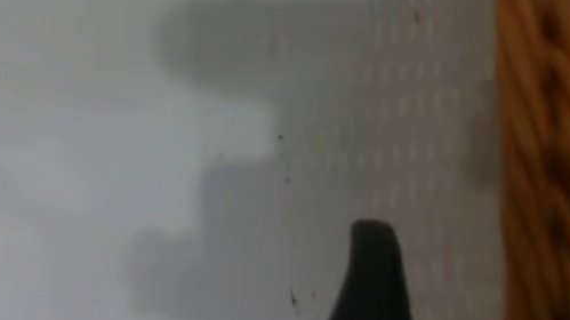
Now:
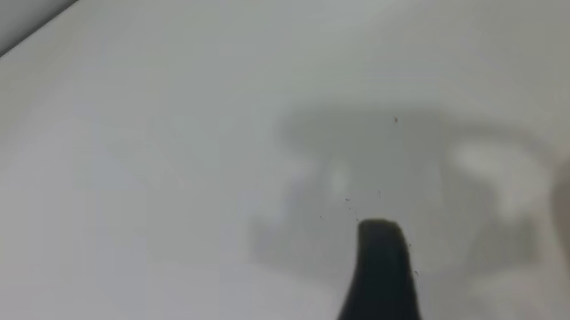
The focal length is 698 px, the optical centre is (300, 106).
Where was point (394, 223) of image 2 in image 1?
[352, 185]
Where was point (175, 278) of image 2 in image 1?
out of view
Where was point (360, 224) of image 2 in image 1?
[290, 169]
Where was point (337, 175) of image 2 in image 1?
[276, 68]
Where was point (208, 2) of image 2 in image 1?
out of view
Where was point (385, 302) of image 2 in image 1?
on the gripper
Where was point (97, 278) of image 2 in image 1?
out of view
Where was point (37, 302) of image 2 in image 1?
out of view
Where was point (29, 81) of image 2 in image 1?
out of view
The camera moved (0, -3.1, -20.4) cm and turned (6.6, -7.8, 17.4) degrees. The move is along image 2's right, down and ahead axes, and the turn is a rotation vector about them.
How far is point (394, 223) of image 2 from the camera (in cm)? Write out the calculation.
Same point in image 1: (352, 185)
Lens distortion: small
Without the rotation = (352, 185) rotated by (-6.6, 7.8, -17.4) degrees = (484, 235)
Disparity in x = 484 − 394 = 90 px
Pixels from centre = 484 − 300 = 184 px
Depth = (focal length × move right − pixels from centre × move ahead) / disparity = (698 × 0 − 184 × (-20.4)) / 90 = (0 − (-3753.6)) / 90 = 3753.6 / 90 = 41.7 cm
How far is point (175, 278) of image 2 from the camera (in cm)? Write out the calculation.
Same point in image 1: out of view, so can't triangulate
Estimated depth ≈ 43.1 cm
